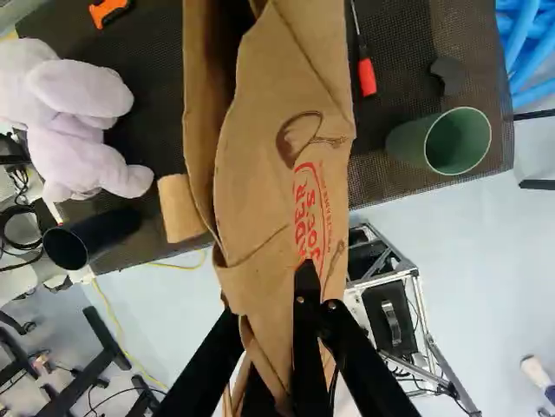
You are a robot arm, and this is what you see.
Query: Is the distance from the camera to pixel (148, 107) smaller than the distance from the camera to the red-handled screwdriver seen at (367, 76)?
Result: No
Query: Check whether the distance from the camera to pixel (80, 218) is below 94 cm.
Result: Yes
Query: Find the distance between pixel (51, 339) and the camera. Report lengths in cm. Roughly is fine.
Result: 159 cm
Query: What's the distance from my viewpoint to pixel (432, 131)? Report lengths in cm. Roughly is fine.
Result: 38 cm
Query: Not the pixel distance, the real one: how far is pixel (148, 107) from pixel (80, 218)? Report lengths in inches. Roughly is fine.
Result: 14 in
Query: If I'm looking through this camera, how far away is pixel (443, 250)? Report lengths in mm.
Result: 1162 mm
